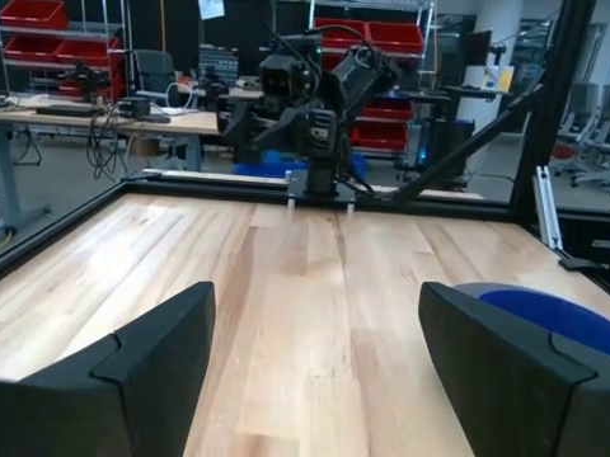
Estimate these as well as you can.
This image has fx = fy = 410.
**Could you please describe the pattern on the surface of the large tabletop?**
Wood grain in light and darker planks

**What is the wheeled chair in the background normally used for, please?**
Sitting at a desk

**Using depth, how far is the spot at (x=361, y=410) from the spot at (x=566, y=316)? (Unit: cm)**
20 centimetres.

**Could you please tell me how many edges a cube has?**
Twelve edges

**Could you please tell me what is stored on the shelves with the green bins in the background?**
The bins on the background shelves are red, not green, and their contents can't be made out.

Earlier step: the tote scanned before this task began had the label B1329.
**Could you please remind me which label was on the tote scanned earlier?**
The tote scanned earlier had the label B1329.

